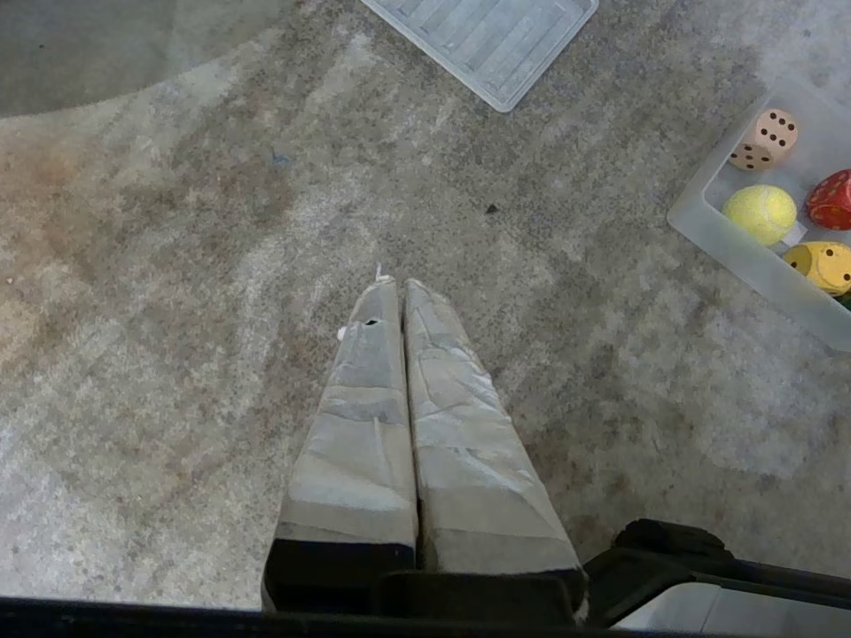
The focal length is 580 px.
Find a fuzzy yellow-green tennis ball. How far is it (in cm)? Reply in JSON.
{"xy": [759, 209], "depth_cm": 58.3}
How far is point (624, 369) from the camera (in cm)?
62.0
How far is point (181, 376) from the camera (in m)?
0.595
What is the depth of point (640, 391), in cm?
61.8
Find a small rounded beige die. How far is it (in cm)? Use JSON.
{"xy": [767, 143], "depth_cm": 59.9}
